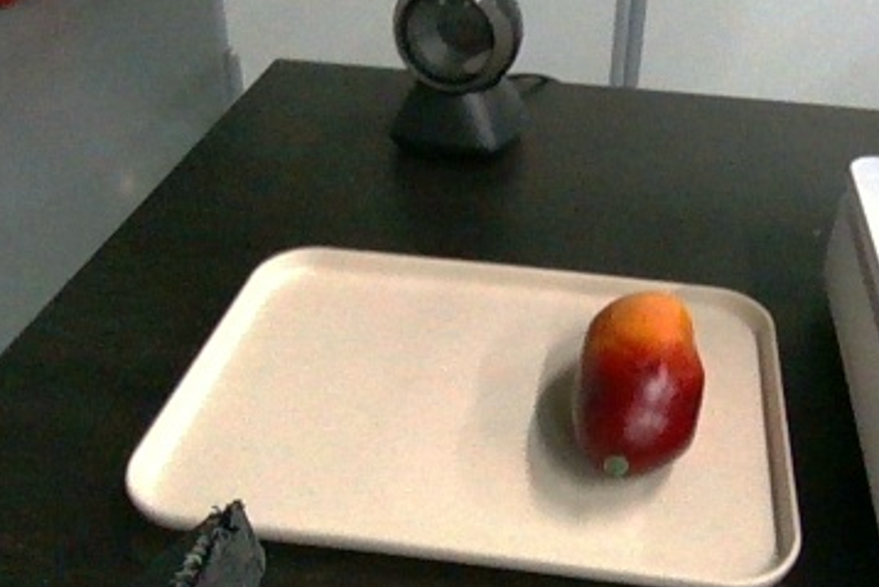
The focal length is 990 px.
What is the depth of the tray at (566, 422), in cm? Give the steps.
Physical size ≈ 30.2 cm
Opposite edges: (186, 375), (786, 450)
Size in pixels = sqrt((786 - 186)^2 + (450 - 375)^2) = 605 px
Depth = focal length * physical size / size in pixels = 990 * 30.2 / 605 = 49.4 cm
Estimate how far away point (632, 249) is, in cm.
64.2
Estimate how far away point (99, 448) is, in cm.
47.0
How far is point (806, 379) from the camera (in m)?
0.535
